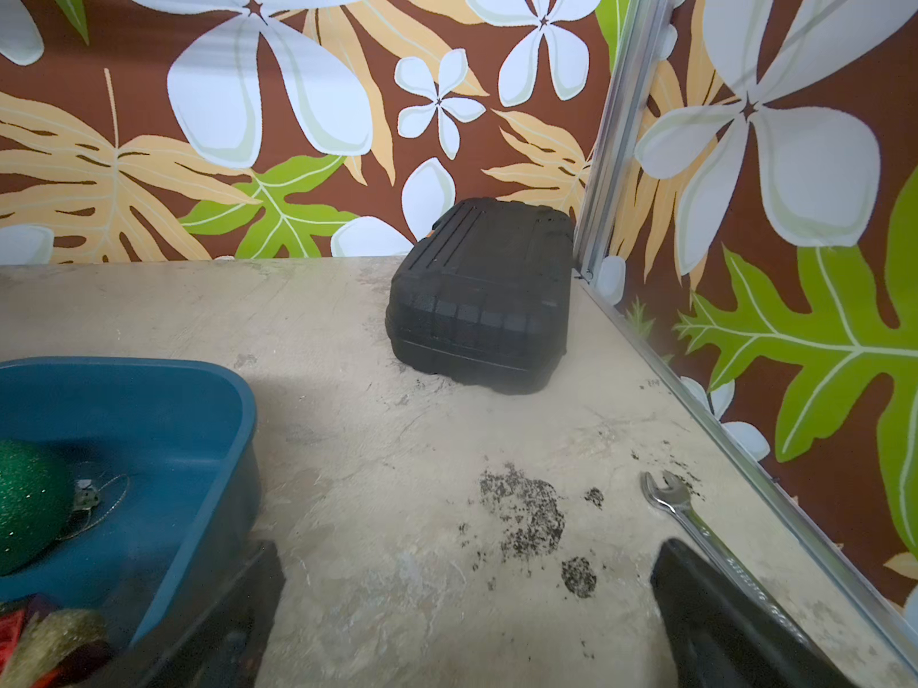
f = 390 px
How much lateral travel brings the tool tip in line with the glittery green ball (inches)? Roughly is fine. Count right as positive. -8
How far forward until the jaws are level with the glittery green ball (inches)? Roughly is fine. 2
